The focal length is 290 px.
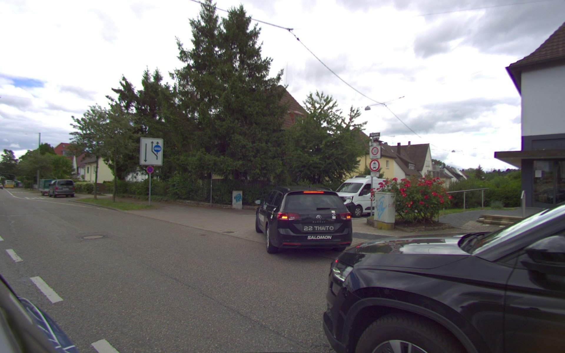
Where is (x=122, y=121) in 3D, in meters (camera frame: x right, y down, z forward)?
(-10.49, -3.56, 19.78)

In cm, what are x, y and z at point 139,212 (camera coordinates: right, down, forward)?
(-707, 182, 1491)

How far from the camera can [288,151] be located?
1908 cm

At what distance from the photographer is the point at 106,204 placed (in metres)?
18.9

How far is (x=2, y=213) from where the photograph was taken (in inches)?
514

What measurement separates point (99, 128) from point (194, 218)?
17235 millimetres

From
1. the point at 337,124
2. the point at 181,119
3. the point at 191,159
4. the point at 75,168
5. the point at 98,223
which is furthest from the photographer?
the point at 75,168

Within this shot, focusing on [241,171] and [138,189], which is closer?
[241,171]

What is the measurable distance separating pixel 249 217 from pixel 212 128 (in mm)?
6860

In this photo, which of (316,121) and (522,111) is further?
(316,121)

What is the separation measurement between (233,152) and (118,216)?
8.56 metres

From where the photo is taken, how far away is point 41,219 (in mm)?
11075

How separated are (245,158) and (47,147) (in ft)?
279

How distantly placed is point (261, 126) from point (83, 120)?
49.0 ft

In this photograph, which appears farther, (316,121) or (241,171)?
(316,121)

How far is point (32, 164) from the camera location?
5035 centimetres

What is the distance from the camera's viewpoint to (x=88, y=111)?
22732 mm

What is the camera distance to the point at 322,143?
77.2ft

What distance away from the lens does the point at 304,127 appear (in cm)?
2572

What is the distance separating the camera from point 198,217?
12895 mm

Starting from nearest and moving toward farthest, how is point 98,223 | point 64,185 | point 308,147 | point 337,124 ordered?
1. point 98,223
2. point 308,147
3. point 337,124
4. point 64,185

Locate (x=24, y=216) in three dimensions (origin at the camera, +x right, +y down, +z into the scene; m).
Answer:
(-10.41, 1.62, 12.06)

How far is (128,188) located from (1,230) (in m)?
19.7
